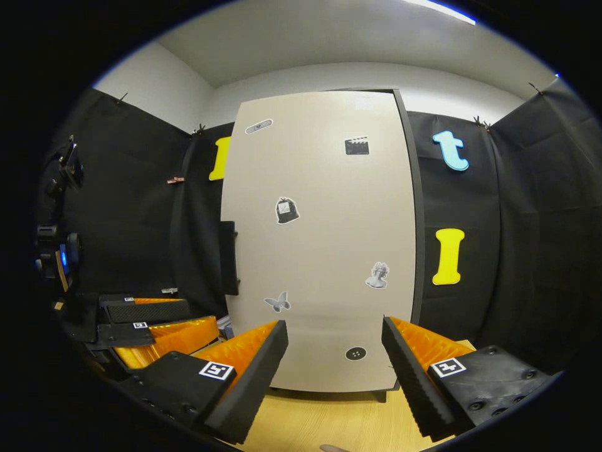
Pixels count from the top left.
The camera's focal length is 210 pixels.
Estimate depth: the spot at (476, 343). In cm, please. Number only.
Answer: 56.1
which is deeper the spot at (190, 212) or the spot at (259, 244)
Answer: spot at (190, 212)
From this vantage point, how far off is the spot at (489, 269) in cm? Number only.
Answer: 61.0
